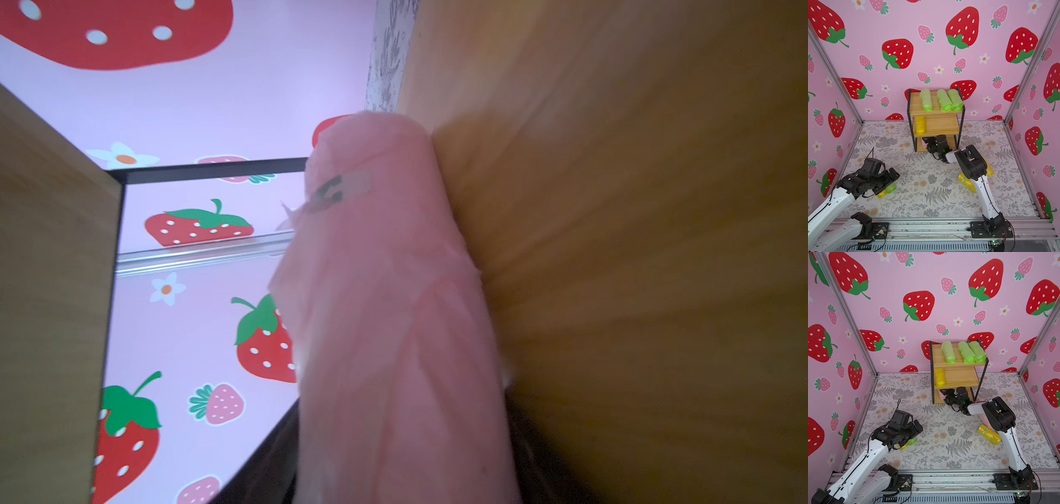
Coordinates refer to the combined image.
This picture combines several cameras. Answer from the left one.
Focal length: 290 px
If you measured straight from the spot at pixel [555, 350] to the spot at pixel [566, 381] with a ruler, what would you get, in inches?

0.3 in

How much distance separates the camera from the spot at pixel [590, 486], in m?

0.066 m

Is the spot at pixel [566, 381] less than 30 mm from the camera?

No

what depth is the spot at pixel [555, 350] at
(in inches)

2.8 in

